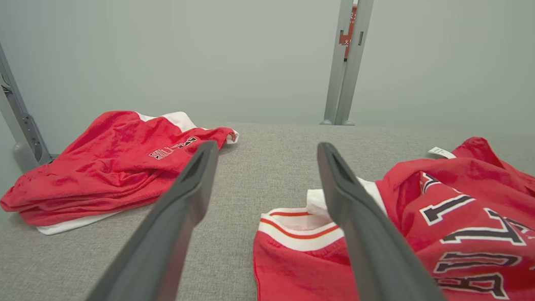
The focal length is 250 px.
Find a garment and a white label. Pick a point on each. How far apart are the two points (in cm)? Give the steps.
Garment: at (113, 171), depth ≈ 28.7 cm
White label: at (437, 150), depth ≈ 35.5 cm
Difference in the image plane ≈ 42.8 cm
Depth difference = 35.5 - 28.7 = 6.8 cm
Straight-line distance = √(difference in the image plane² + depth difference²) = √(42.8² + 6.8²) = 43.3 cm
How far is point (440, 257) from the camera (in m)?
0.16
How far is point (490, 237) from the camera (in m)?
0.16
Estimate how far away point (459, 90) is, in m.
0.69
